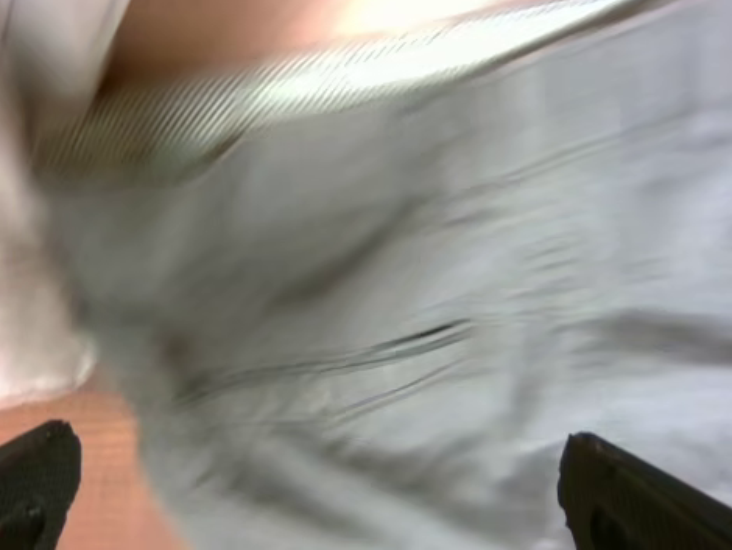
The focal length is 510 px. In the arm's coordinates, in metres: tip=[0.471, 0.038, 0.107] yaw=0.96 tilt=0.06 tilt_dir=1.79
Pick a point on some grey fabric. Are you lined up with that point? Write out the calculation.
Grey fabric: pixel (478, 267)
Where the gripper would land: (308, 246)
Offset right in the picture ≈ 0.067 m
Offset up in the picture ≈ -0.009 m
Picture right, in the arm's axes = (cos(yaw), sin(yaw)) = (cos(0.96), sin(0.96)) = (0.574, 0.819)
Picture up, in the arm's axes = (-sin(yaw), cos(yaw)) = (-0.819, 0.574)
Move = offset right * picture right + offset up * picture up = 0.067 * (0.574, 0.819) + (-0.009) * (-0.819, 0.574) = (0.046, 0.050) m
Target = tip + move = (0.471, 0.038) + (0.046, 0.050) = (0.517, 0.088) m
Distance to move = sqrt(0.046^2 + 0.050^2) = 0.068 m
Lined up (within 0.02 m)? 0.068 >= 0.02, so no
